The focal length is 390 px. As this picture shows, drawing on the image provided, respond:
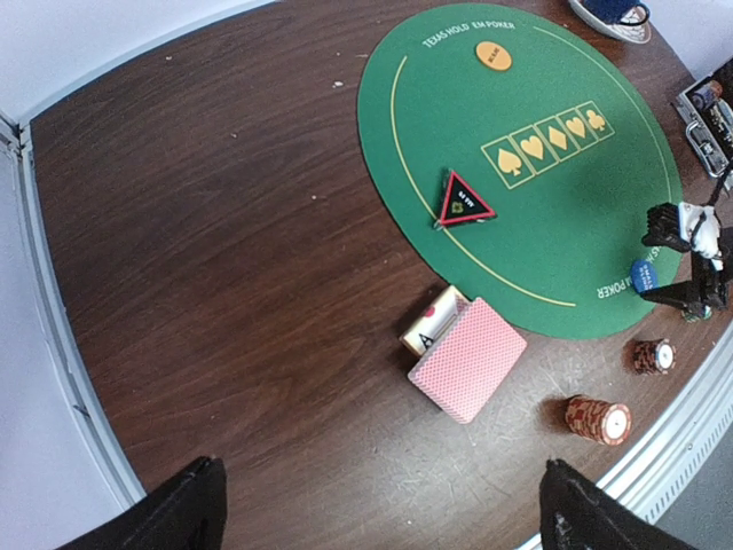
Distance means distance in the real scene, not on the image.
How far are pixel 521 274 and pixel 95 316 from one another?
1.384 feet

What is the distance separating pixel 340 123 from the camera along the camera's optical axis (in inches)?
14.71

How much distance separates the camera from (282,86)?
1.223ft

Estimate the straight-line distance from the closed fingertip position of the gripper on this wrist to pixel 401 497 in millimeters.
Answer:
262

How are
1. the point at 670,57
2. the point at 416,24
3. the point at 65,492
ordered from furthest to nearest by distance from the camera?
the point at 670,57 → the point at 416,24 → the point at 65,492

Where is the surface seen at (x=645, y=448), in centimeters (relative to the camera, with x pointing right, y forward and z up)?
(32.4, 36.0, -19.5)

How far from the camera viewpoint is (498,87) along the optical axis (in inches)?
16.33

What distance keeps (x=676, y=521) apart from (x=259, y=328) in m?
0.58

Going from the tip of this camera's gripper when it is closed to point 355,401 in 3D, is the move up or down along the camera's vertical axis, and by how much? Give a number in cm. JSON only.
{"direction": "down", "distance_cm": 4.7}

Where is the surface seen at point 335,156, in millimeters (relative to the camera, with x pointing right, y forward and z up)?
(-41, 365, 129)

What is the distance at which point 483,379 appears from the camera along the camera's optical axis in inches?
12.18

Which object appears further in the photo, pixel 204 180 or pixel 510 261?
pixel 510 261

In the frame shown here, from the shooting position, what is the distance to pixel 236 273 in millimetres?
330

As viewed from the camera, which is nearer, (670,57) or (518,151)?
(518,151)

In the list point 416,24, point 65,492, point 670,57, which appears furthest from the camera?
point 670,57

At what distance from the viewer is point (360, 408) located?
1.067 ft

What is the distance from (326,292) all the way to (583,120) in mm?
400

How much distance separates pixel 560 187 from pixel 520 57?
19.8 centimetres

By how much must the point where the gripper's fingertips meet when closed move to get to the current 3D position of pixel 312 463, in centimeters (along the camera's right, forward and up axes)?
(-5.7, 21.7, -10.1)

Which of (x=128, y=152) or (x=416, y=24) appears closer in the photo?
(x=128, y=152)

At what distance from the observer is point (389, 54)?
400 millimetres

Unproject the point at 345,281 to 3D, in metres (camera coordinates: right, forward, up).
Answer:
(-0.028, 0.344, 0.005)

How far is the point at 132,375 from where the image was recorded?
0.978ft

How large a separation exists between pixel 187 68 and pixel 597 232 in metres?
0.51

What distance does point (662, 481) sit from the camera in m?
0.35

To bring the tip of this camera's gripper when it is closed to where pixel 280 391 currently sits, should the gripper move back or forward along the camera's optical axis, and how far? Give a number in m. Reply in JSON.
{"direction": "forward", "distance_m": 0.225}

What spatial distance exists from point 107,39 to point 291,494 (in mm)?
557
